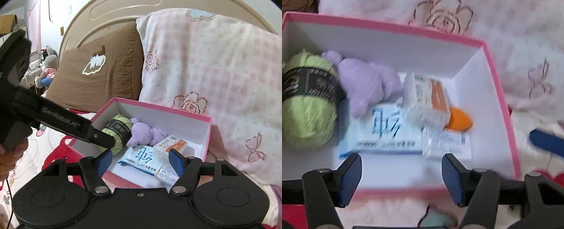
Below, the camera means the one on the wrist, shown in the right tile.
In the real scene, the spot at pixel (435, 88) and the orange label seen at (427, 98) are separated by 1.4 inches, point to point.
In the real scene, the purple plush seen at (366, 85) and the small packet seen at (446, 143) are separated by 5.2 inches, point to point.
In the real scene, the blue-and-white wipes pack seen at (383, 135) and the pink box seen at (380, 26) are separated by 5.5 inches, point to point.
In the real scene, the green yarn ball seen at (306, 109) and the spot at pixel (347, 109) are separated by 2.9 inches, point to point.
